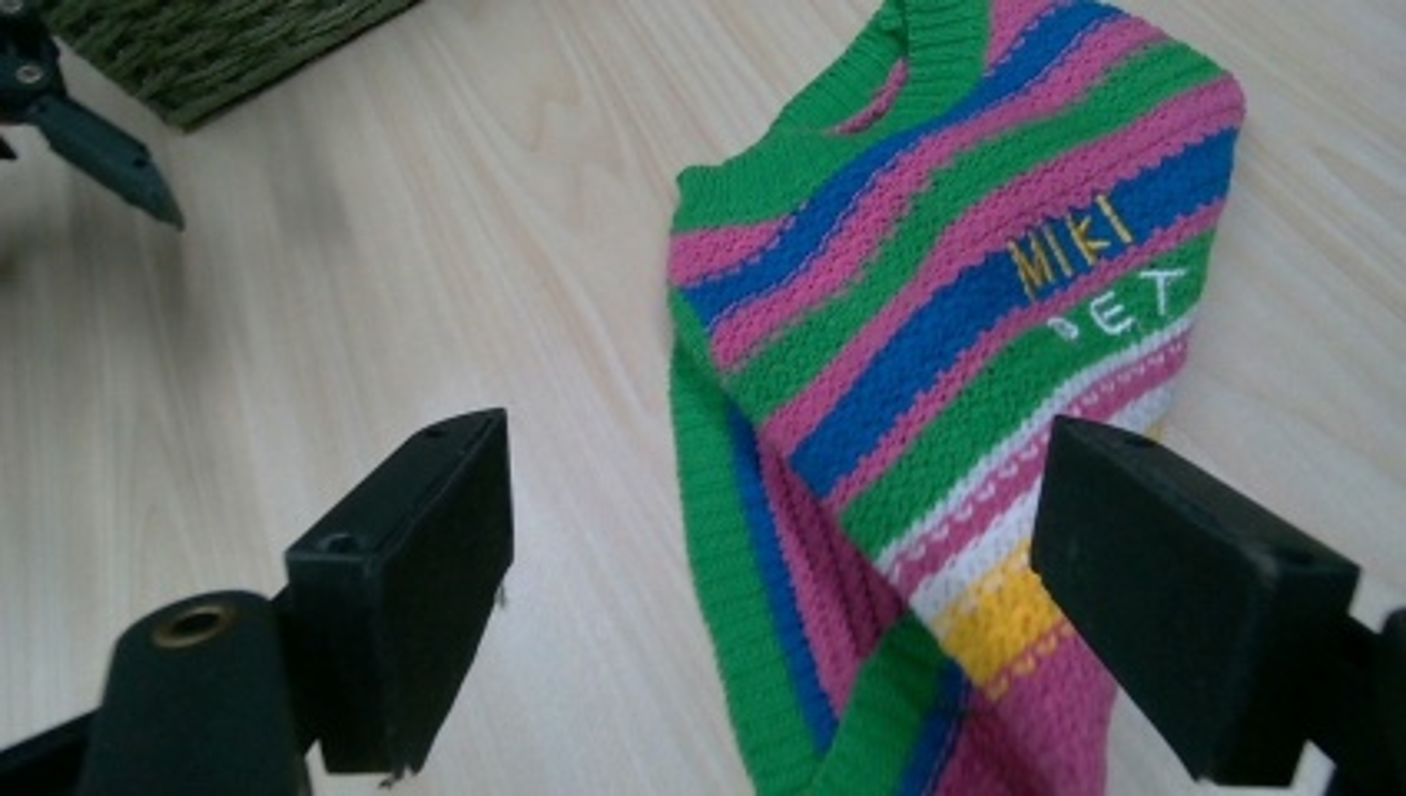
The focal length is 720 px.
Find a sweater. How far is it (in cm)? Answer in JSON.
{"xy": [946, 333], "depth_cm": 16.4}
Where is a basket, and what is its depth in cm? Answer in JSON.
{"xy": [200, 51], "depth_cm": 28.1}
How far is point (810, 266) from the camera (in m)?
0.192
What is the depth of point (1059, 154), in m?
0.176
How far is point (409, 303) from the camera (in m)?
0.244
